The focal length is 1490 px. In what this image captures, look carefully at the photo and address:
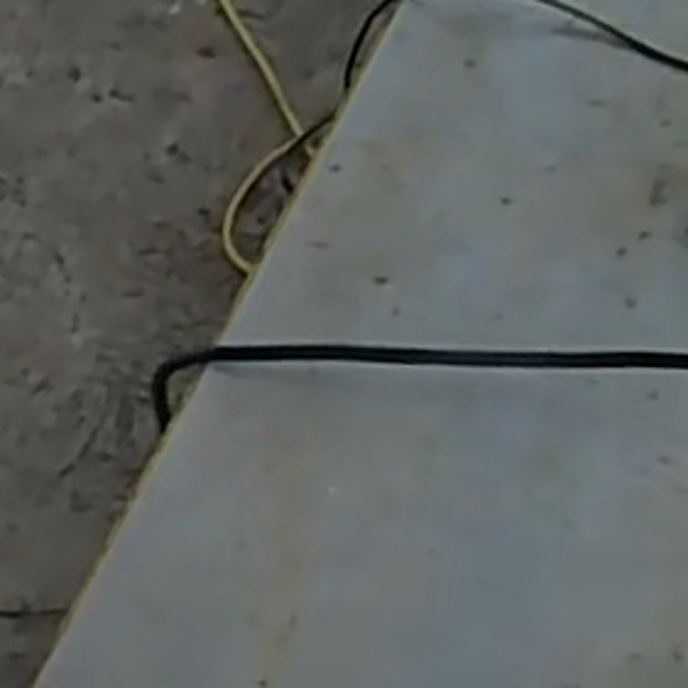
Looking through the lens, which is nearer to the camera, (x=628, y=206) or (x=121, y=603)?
(x=121, y=603)

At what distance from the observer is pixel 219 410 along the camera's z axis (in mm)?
549

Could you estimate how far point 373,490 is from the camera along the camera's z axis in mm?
546

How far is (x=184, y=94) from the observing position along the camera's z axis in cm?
143.2

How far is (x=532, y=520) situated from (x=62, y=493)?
2.650 ft

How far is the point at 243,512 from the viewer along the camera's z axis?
53.6cm

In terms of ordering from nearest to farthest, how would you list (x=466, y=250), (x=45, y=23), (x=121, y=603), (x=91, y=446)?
(x=121, y=603), (x=466, y=250), (x=91, y=446), (x=45, y=23)

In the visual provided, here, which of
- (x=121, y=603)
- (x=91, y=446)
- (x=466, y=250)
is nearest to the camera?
(x=121, y=603)

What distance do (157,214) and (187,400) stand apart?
2.826ft

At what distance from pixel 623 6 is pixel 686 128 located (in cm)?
6.4

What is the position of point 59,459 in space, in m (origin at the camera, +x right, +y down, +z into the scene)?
(-0.248, 0.100, 1.306)

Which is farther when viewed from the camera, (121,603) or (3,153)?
(3,153)

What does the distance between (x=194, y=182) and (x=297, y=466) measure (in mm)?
895

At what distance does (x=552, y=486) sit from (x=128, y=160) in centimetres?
93.5

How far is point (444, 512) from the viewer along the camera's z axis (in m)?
0.55

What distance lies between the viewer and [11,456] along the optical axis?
1306 mm

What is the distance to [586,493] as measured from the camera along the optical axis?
556mm

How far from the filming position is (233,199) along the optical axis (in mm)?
1405

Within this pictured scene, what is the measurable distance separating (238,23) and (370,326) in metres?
0.96

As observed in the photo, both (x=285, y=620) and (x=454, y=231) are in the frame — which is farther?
(x=454, y=231)

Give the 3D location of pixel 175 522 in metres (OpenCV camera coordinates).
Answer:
(-0.060, 0.063, 0.534)

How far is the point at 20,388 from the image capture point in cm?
131.9

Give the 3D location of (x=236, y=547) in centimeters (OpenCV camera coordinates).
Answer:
(-3.8, 7.1, 53.2)
